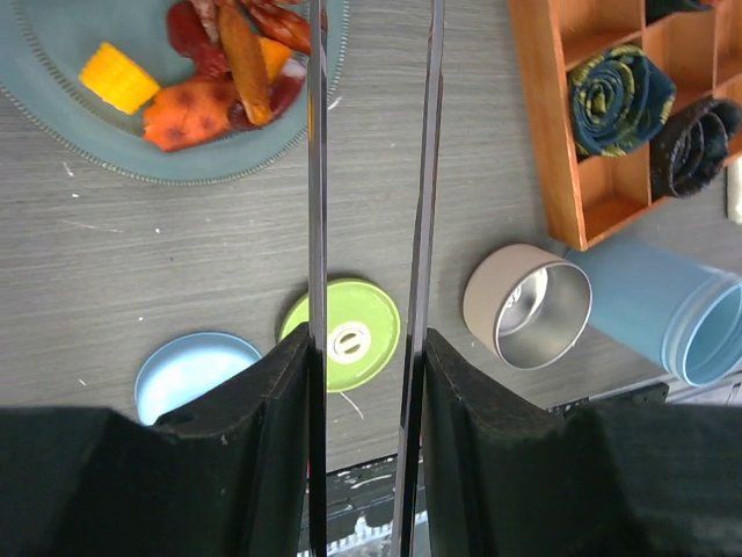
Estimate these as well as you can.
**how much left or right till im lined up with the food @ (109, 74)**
left: 14.7 cm

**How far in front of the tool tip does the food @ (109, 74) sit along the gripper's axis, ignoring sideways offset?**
about 17.0 cm

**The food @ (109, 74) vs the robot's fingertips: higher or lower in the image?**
higher

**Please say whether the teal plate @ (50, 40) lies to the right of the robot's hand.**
no

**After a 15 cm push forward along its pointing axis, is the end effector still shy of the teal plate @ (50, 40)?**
yes

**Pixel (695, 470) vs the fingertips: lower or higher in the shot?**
lower

